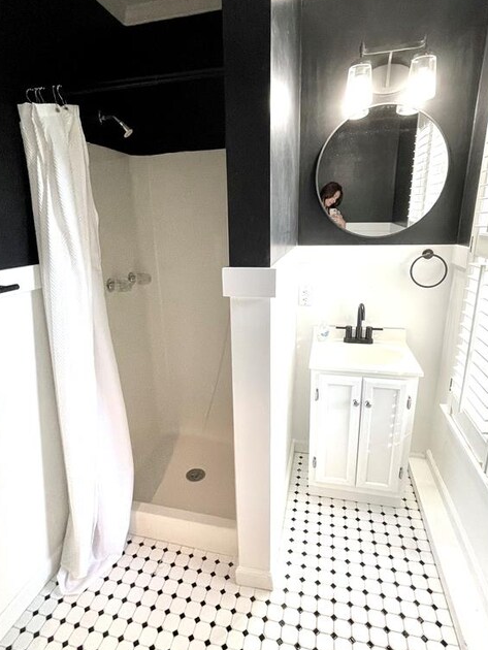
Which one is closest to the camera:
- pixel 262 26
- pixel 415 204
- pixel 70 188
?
pixel 262 26

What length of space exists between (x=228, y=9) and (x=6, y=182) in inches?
36.2

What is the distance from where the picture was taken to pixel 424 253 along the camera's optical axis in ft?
6.40

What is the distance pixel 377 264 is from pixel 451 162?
0.59 meters

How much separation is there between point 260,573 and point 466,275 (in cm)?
161

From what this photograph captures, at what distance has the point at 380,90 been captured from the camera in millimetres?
1824

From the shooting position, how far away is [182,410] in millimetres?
2555

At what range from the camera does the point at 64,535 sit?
165 cm

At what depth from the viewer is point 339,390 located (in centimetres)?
185

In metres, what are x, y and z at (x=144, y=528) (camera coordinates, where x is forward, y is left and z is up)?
(1.81, 0.50, -1.01)

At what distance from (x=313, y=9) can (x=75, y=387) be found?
2.08 m

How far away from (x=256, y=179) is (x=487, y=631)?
175cm

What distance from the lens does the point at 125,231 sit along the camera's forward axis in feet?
6.99

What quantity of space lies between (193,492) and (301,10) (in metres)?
2.56

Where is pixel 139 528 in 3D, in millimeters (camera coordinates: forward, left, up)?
(1814, 524, -1017)

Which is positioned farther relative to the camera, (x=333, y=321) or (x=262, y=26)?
(x=333, y=321)

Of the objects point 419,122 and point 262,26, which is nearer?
point 262,26

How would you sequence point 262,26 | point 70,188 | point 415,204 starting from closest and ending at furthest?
point 262,26 < point 70,188 < point 415,204

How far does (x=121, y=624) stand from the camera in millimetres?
1418

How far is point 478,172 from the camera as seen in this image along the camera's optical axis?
1.70 metres

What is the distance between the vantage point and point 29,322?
1.38m

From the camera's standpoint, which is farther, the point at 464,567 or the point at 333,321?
the point at 333,321

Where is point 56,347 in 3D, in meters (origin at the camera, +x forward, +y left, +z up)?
(1.40, 0.73, -0.09)
